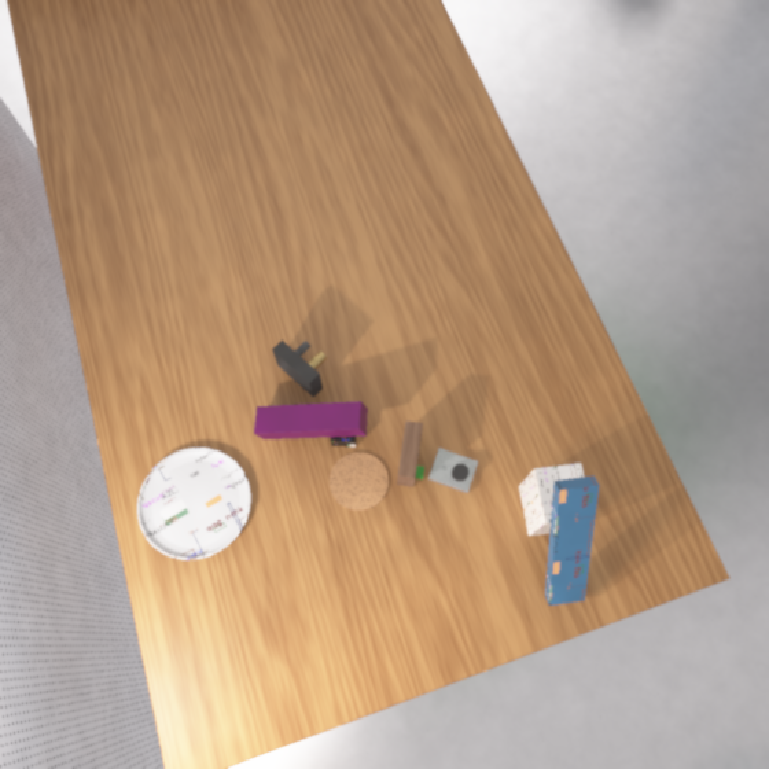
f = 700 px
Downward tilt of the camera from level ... 70 degrees
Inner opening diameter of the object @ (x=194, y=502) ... 0.163 m
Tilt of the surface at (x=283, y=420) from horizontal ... 16 degrees
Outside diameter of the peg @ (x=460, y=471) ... 0.025 m
